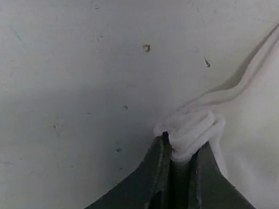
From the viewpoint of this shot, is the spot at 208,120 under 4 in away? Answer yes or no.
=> no
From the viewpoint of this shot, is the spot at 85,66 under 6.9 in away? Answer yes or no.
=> yes
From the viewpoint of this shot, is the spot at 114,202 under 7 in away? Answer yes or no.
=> yes
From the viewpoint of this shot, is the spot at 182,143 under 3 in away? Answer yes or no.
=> no
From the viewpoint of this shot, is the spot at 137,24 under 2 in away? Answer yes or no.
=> no
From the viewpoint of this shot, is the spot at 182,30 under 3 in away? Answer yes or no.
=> no
